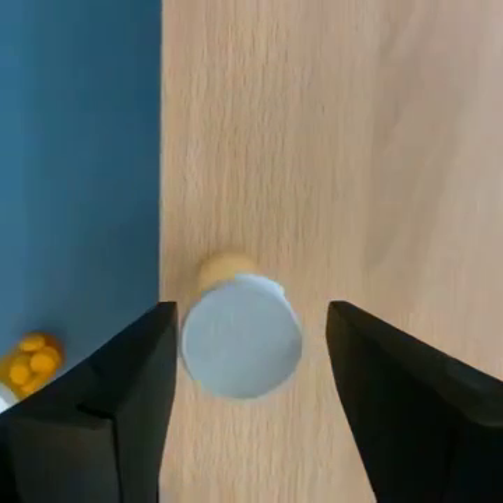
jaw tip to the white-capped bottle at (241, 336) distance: 0.8 centimetres
